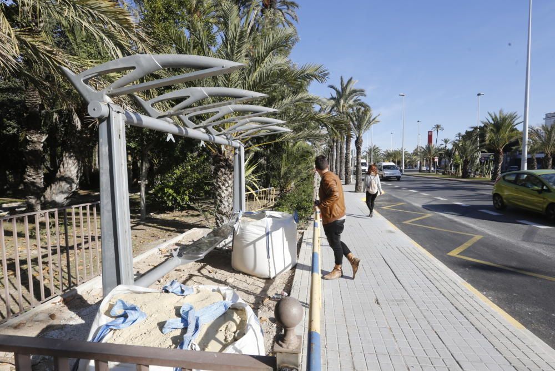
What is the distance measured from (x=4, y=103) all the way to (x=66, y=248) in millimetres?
13142

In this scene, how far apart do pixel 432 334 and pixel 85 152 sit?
38.8 ft

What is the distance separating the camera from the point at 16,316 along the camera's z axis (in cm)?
333

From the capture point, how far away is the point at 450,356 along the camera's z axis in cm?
281

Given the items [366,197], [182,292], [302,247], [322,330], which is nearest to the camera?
[182,292]

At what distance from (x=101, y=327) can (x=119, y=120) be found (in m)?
1.73

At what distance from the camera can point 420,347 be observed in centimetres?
294

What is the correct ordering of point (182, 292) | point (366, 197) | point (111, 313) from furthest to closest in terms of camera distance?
point (366, 197)
point (182, 292)
point (111, 313)

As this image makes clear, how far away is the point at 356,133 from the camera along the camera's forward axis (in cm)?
2223

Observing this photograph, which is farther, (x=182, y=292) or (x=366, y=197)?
(x=366, y=197)

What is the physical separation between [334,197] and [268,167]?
10988mm

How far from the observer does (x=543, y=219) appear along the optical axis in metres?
9.98

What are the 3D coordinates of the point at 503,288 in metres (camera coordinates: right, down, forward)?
(3.27, 1.49, 4.60)

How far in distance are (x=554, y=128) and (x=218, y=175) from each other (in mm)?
32202

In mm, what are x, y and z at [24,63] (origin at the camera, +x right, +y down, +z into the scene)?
(-4932, -2382, 6195)

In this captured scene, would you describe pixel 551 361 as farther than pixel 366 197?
No

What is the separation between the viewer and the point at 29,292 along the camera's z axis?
4359 mm

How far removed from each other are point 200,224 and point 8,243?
14.8ft

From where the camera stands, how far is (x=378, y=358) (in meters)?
2.79

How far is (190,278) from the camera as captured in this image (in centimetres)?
485

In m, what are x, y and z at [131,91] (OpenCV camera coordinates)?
(-1.25, -0.80, 2.71)

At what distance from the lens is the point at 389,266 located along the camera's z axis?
5262 millimetres

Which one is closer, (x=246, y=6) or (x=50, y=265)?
(x=50, y=265)
